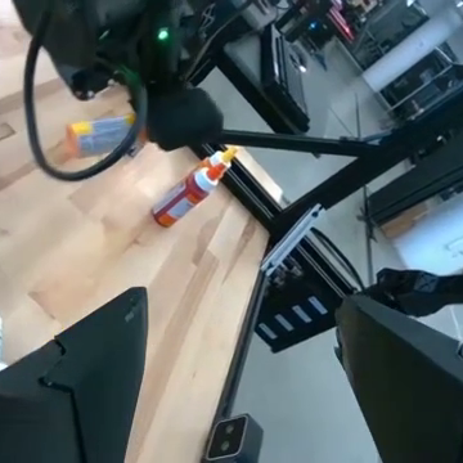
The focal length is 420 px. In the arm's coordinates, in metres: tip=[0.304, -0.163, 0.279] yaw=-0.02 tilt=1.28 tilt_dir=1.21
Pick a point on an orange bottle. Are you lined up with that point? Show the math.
Orange bottle: pixel (193, 190)
Spot straight below the gripper: left of the picture
Gap right in the picture ≈ 0.150 m
Gap up in the picture ≈ 0.331 m
Picture right, in the arm's axes = (cos(yaw), sin(yaw)) = (cos(-0.02), sin(-0.02)) = (1.000, -0.020)
Picture up, in the arm's axes = (-sin(yaw), cos(yaw)) = (0.020, 1.000)
Move = gap right × picture right + gap up × picture up = 0.150 × (1.000, -0.020) + 0.331 × (0.020, 1.000) = (0.157, 0.328) m
Target = tip + move = (0.304, -0.163) + (0.157, 0.328) = (0.461, 0.165) m
Length of the move = √(0.157² + 0.328²) = 0.364 m
Lined up (within 0.02 m)? 0.364 ≥ 0.02, so no
